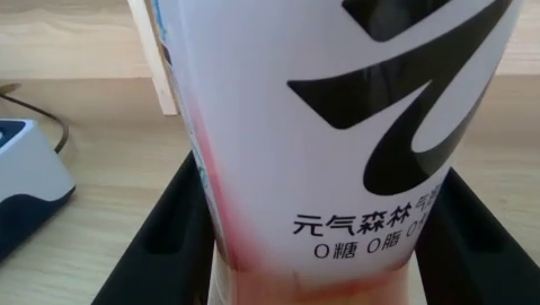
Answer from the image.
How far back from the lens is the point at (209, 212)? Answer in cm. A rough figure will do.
10

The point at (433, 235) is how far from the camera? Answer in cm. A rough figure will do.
9

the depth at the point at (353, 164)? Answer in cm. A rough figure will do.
6

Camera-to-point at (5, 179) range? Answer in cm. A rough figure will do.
25

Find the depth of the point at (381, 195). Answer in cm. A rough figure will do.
7

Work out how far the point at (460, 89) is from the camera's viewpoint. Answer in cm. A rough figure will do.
6

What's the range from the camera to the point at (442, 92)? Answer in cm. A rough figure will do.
6

